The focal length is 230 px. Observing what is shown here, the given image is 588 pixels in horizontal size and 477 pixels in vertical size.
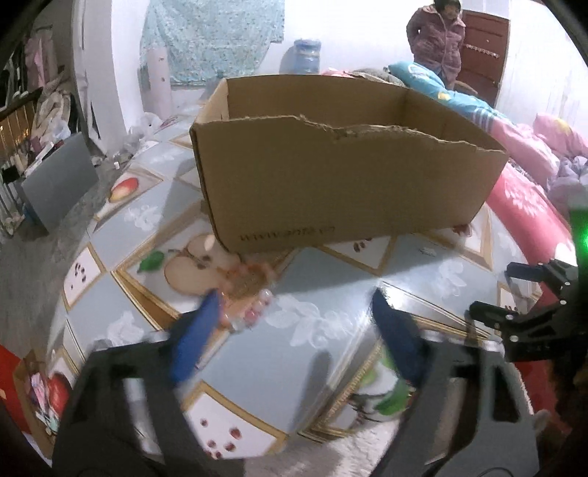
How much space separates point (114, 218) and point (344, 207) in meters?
0.259

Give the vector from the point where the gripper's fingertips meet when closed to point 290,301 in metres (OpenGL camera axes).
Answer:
(-0.004, -0.014, -0.031)

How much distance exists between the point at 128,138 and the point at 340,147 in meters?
1.846

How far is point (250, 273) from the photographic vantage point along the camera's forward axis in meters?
0.175

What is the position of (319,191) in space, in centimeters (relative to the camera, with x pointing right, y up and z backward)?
(1.6, 3.0, -15.2)

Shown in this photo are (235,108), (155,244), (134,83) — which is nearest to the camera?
(155,244)

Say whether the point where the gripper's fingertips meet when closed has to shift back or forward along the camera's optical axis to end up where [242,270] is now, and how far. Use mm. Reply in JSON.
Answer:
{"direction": "forward", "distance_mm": 46}

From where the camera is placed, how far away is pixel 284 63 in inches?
67.02

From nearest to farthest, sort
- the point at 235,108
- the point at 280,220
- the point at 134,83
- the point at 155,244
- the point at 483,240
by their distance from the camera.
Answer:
the point at 280,220 → the point at 155,244 → the point at 483,240 → the point at 235,108 → the point at 134,83

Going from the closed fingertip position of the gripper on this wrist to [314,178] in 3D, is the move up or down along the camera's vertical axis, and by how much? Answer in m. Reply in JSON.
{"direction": "up", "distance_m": 0.071}

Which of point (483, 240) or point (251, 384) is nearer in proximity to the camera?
point (251, 384)

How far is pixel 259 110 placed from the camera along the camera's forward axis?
0.290 metres

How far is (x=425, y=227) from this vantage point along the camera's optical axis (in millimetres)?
213

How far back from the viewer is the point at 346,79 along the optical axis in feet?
0.897

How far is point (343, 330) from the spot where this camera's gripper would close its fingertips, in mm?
50

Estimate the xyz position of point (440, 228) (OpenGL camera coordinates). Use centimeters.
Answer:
(16.6, 0.7, -22.3)

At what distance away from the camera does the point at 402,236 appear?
0.212 metres

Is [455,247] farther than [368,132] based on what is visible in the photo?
Yes

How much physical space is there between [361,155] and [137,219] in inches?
9.31

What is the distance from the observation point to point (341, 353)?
0.135 meters

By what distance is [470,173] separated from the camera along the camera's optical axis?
16.2 centimetres

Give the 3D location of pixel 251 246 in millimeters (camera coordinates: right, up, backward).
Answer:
(-37, -10, -184)

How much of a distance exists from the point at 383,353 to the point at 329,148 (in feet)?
0.464

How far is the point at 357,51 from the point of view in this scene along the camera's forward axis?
1.634 meters

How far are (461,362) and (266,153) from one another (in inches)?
5.41

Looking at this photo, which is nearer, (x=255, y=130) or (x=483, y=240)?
(x=255, y=130)

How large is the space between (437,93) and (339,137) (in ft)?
2.681
